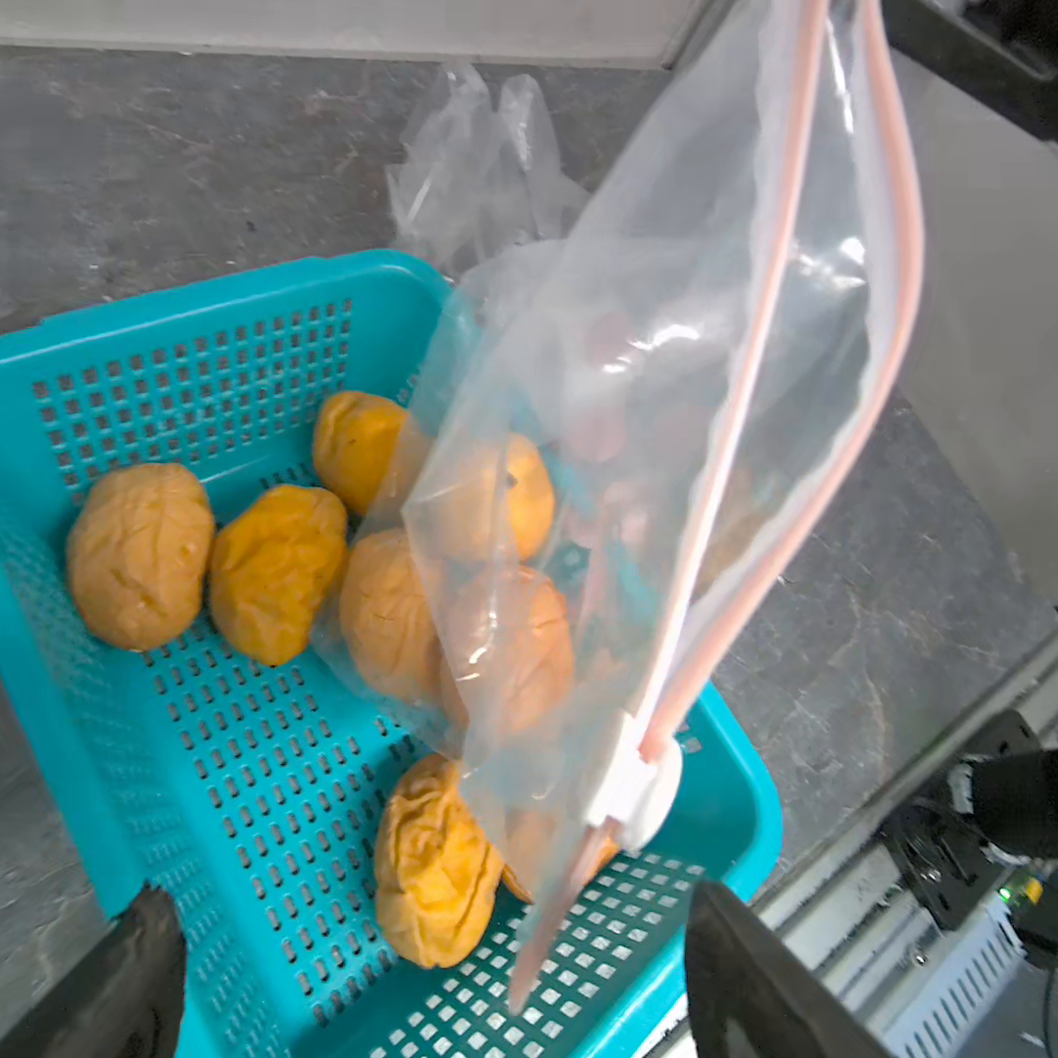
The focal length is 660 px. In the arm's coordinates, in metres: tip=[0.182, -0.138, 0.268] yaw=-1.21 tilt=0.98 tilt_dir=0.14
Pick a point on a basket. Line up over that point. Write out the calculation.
Basket: pixel (219, 767)
Spot straight below the gripper: (266, 923)
Gap right in the image ~ -0.031 m
Gap up in the image ~ 0.066 m
Image right, in the arm's axes = (cos(yaw), sin(yaw)) = (cos(-1.21), sin(-1.21)) = (0.353, -0.936)
Image up, in the arm's axes = (-sin(yaw), cos(yaw)) = (0.936, 0.353)
Move = gap right * image right + gap up * image up = -0.031 * (0.353, -0.936) + 0.066 * (0.936, 0.353) = (0.051, 0.052) m
Target = tip + move = (0.182, -0.138) + (0.051, 0.052) = (0.233, -0.086) m
Length of the move = sqrt(0.051**2 + 0.052**2) = 0.073 m
Lined up already (within 0.02 m)? 0.073 >= 0.02, so no
